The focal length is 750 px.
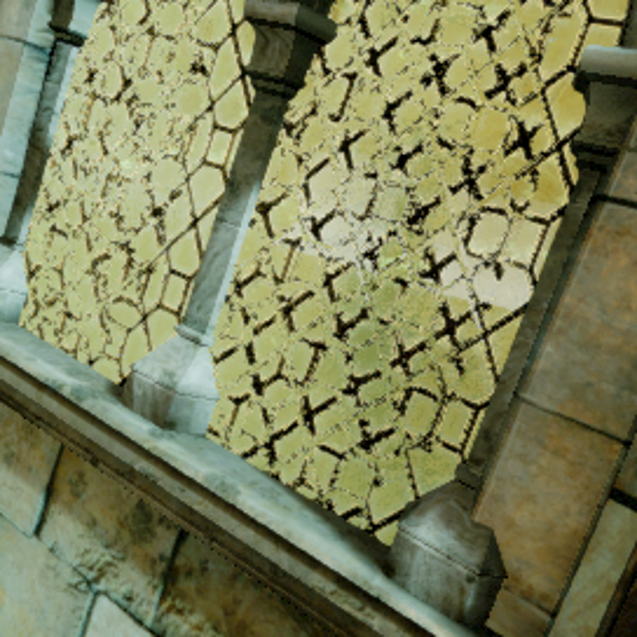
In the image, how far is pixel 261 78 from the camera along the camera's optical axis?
2.09 m

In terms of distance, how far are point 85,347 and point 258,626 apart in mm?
1228

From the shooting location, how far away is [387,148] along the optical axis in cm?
1619

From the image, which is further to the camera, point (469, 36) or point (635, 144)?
point (469, 36)

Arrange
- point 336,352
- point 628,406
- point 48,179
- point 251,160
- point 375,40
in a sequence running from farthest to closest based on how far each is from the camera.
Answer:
point 375,40 > point 336,352 > point 48,179 > point 251,160 > point 628,406

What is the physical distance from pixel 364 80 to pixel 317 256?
395 cm

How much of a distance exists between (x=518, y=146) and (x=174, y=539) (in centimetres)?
1416

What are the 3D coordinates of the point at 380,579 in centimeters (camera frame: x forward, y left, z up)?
(162, -13, -58)

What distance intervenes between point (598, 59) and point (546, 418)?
0.72m

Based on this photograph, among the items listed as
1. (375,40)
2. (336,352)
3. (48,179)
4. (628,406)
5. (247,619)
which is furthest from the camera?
(375,40)

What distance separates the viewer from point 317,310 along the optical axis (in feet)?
40.1

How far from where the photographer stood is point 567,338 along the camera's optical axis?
1.54 meters

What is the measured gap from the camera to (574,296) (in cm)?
154

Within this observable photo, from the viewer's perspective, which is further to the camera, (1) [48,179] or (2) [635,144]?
(1) [48,179]

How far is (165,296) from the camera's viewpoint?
886cm

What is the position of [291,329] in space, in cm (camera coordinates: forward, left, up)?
(768, 28, -12)

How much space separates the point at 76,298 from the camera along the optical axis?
112 inches

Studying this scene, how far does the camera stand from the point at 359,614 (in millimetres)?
1606

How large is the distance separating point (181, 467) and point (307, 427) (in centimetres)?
551

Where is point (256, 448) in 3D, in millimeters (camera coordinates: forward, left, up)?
(2209, 186, -390)

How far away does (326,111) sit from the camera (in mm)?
2176

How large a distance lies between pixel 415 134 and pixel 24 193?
549 inches

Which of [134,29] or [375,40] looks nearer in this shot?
[134,29]
